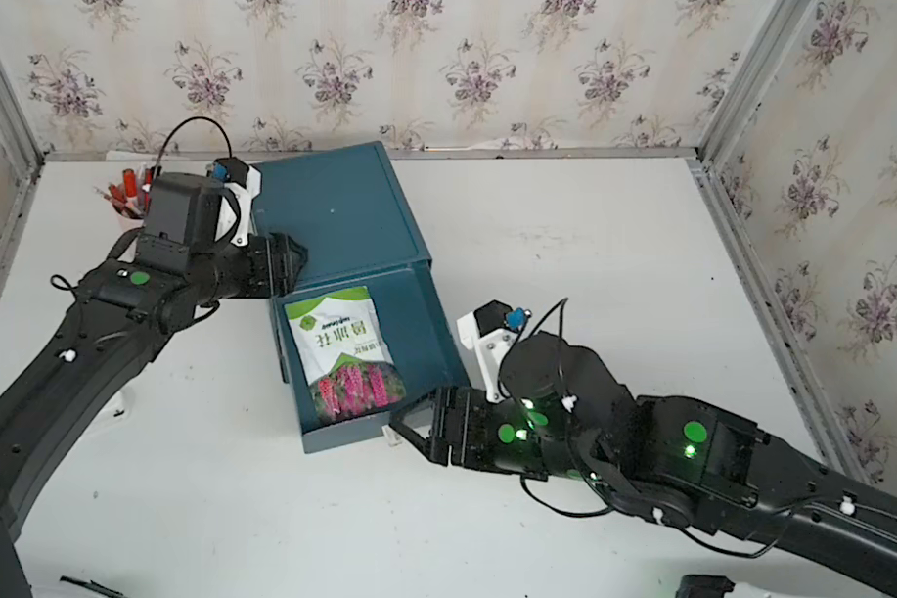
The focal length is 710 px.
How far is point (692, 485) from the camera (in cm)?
47.1
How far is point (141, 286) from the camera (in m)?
0.58
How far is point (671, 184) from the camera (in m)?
1.22
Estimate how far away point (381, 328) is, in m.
0.83
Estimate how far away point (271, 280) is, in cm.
71.9
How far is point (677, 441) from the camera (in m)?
0.49
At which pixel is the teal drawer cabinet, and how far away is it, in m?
(351, 212), 0.861 m
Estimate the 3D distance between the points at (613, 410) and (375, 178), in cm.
46.3
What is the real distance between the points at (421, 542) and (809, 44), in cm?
88.2
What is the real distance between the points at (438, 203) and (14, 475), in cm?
87.2
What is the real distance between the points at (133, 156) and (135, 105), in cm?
10.1
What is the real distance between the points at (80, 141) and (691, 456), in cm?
106.2
